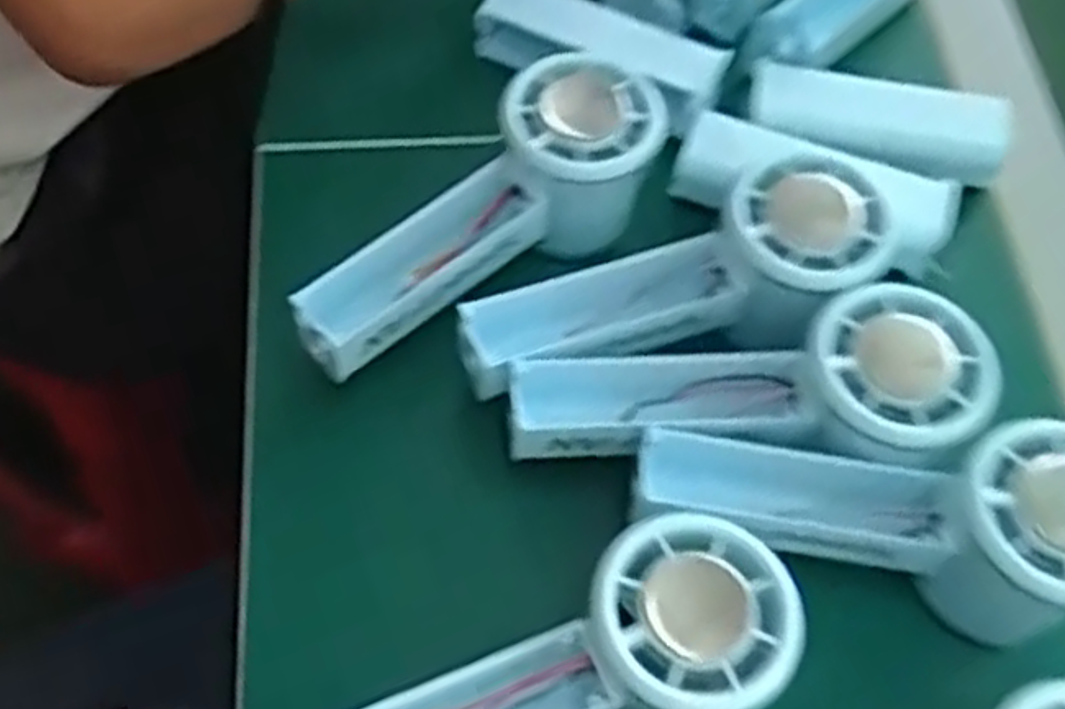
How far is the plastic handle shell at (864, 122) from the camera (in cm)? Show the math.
Edges: (748, 102), (1010, 144)
Real span ≈ 10.6 cm
Apparent span = √((1010 - 748)² + (144 - 102)²) = 265 px
Focal length ≈ 1100 px
Distance from the camera = focal length × real span / apparent span = 1100 × 10.6 / 265 = 44.0 cm
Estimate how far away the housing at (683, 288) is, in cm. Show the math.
Edges: (475, 396), (887, 202)
Real span ≈ 15.7 cm
Apparent span = √((887 - 475)² + (396 - 202)²) = 455 px
Distance from the camera = focal length × real span / apparent span = 1100 × 15.7 / 455 = 38.0 cm
